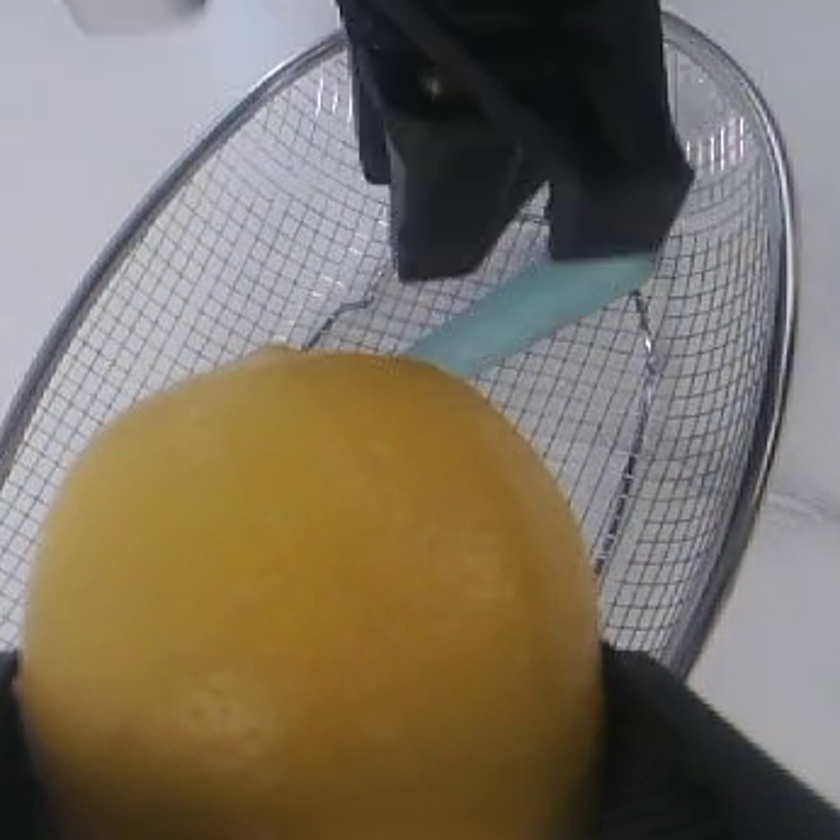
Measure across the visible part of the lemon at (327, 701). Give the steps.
Real size ≈ 5.1 cm
Edges: (23, 701), (600, 701)
Size in the image = 600 - 23 = 577 px
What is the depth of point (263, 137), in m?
0.399
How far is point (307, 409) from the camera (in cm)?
10.6
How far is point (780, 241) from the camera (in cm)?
29.3
